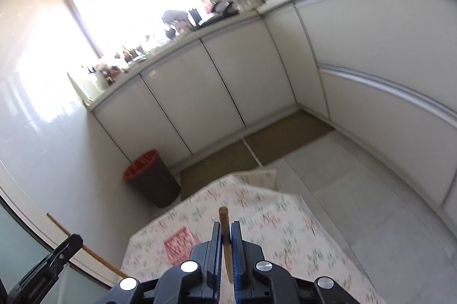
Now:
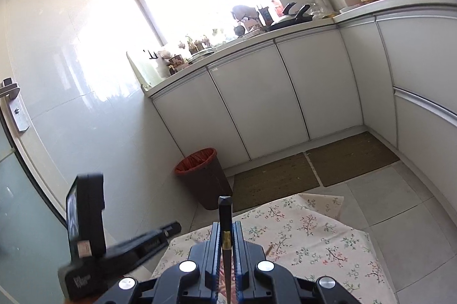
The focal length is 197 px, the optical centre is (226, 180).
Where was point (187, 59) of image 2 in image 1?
[124, 68]
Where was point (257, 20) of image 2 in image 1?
[187, 21]
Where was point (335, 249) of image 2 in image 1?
[268, 213]
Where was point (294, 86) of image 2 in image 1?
[223, 79]
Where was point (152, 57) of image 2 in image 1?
[91, 71]
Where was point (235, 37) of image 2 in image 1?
[167, 40]
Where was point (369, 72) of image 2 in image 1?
[294, 54]
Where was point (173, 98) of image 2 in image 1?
[114, 109]
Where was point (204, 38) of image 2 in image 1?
[138, 46]
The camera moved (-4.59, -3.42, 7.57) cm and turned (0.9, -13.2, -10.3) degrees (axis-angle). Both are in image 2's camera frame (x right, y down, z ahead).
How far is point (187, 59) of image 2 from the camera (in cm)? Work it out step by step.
Same point in image 1: (124, 68)
Lens distortion: too large to triangulate
Depth by eye ≈ 137.5 cm
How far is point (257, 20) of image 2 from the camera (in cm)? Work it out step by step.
Same point in image 1: (187, 21)
Lens distortion: too large to triangulate
Depth by eye ≈ 107.8 cm
